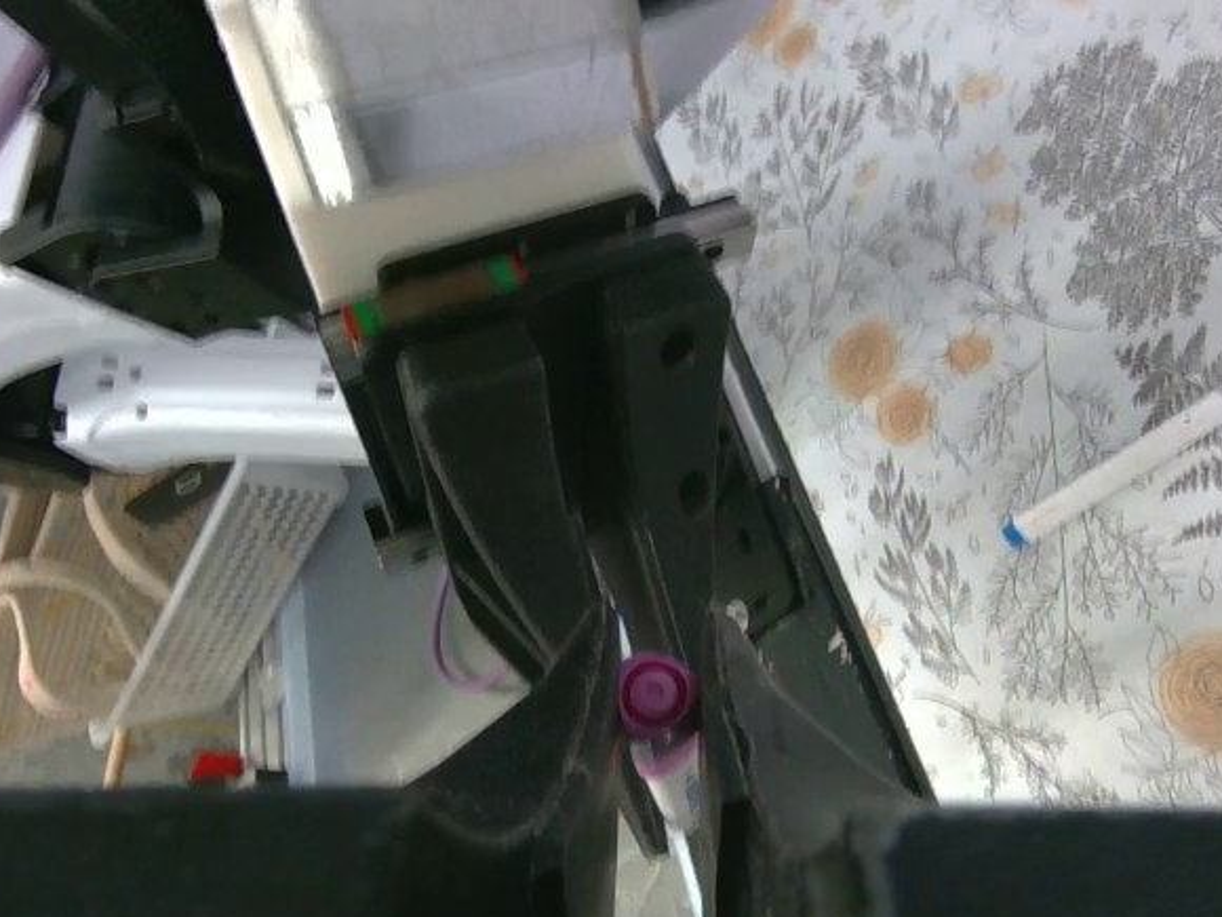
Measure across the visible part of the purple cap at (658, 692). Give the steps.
True span ≈ 1.1 cm
Edge pixels: (658, 654), (658, 734)
Span in pixels = 734 − 654 = 80 px
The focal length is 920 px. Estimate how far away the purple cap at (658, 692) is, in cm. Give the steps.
Depth = focal length × true span / span in pixels = 920 × 1.1 / 80 = 12.7 cm
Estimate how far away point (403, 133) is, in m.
0.10
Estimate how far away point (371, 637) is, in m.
0.70
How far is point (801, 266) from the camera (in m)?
0.49
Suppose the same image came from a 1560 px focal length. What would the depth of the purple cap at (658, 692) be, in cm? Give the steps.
Depth = focal length × true span / span in pixels = 1560 × 1.1 / 80 = 21.5 cm
